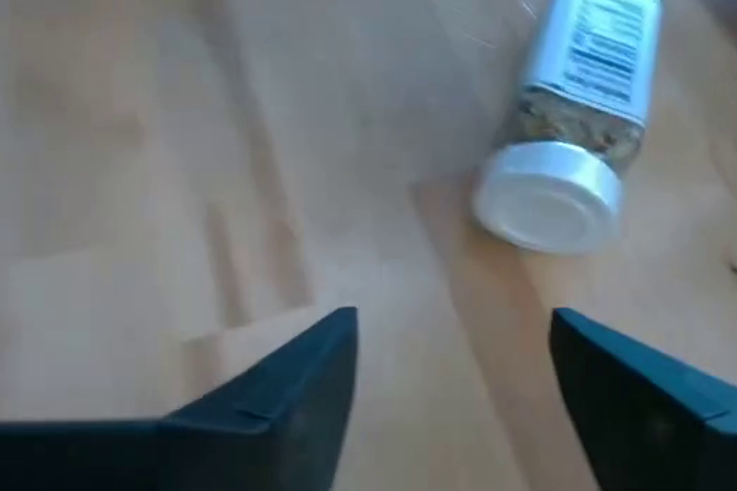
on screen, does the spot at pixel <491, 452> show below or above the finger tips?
below
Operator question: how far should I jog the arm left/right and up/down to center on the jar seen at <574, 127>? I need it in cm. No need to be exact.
right: 4 centimeters, up: 4 centimeters
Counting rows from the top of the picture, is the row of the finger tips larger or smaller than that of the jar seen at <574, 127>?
larger
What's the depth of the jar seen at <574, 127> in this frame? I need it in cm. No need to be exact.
approx. 14 centimeters
